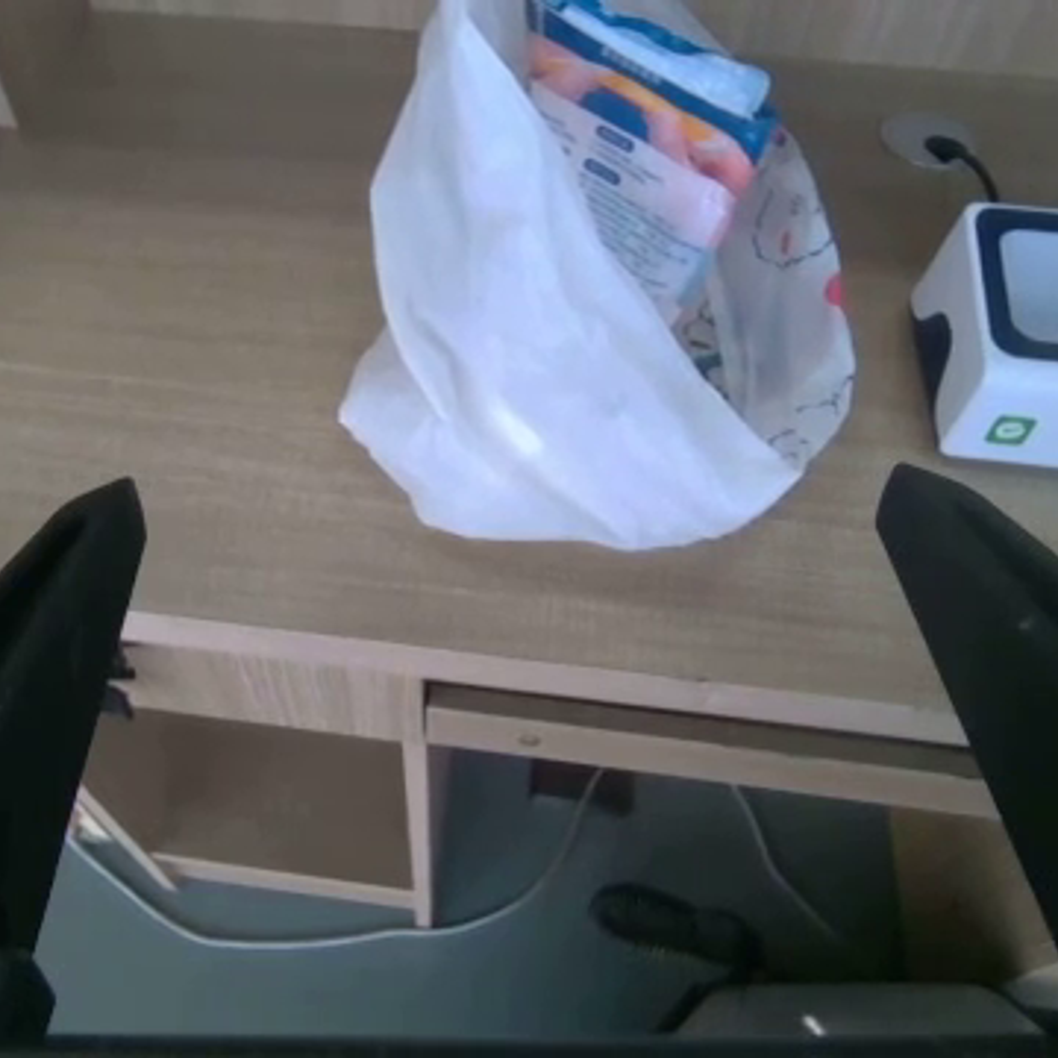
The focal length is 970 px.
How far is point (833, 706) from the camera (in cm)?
38.5
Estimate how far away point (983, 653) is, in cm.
10.6
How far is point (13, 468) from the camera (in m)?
0.445
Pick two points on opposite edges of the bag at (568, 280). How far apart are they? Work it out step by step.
Actual size: about 21.1 cm
Endpoints: (374, 254), (843, 318)
Apparent size = sqrt((843 - 374)^2 + (318 - 254)^2) = 473 px
